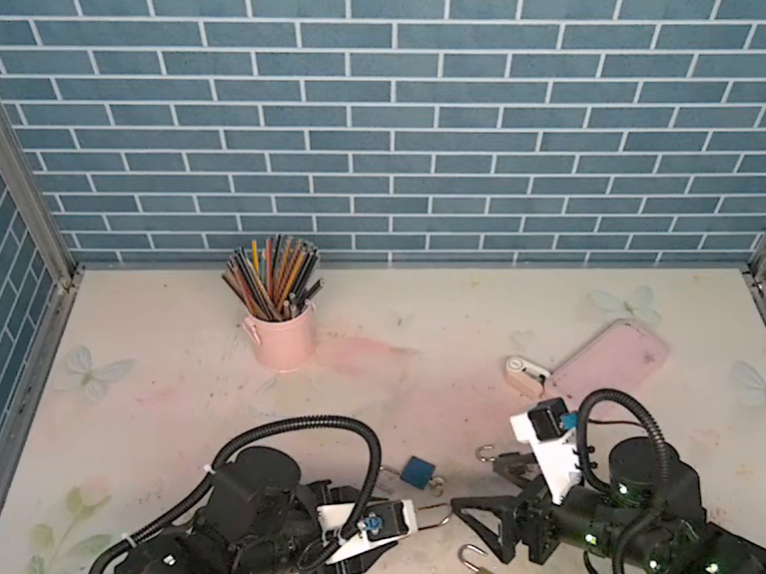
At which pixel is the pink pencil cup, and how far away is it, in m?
(287, 346), 1.056 m
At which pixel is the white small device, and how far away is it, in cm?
(515, 363), 107.8 cm
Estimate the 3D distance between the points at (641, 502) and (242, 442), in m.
0.330
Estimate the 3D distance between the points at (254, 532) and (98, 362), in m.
0.604
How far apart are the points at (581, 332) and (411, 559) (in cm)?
46.0
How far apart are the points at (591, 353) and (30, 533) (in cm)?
80.7
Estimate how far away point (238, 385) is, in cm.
108.2
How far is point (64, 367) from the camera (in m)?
1.106
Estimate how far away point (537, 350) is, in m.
1.133
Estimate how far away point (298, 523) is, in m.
0.673
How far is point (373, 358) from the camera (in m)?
1.116
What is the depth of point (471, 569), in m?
0.904
